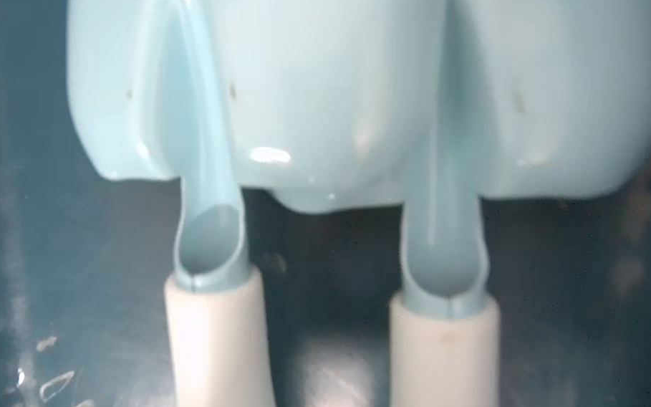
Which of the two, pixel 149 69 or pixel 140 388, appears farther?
pixel 140 388

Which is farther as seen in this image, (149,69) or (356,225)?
(356,225)

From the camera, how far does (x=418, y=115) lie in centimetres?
7.3

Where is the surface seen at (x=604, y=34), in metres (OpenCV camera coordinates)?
(0.038, -0.021, 0.073)

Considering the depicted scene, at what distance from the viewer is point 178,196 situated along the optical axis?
0.341 feet

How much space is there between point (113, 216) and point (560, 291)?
0.10 m

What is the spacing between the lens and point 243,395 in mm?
81

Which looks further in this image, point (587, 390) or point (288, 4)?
point (587, 390)

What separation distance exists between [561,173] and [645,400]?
0.05m

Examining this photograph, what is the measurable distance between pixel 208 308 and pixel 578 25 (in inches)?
2.62

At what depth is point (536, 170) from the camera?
0.08m

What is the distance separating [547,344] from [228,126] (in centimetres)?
7.6

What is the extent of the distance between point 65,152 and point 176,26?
0.168 feet

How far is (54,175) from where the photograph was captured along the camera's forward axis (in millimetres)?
106

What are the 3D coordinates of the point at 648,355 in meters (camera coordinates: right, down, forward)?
(0.058, 0.026, 0.094)

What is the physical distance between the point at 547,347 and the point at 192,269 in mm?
73

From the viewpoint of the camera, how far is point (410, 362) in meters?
0.08

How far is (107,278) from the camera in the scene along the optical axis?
11.0 centimetres

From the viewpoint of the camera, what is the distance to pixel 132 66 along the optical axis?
7.3cm

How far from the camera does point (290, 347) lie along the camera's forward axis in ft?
0.35

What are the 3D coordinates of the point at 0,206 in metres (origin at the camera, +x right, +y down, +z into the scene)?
(-0.078, 0.001, 0.108)
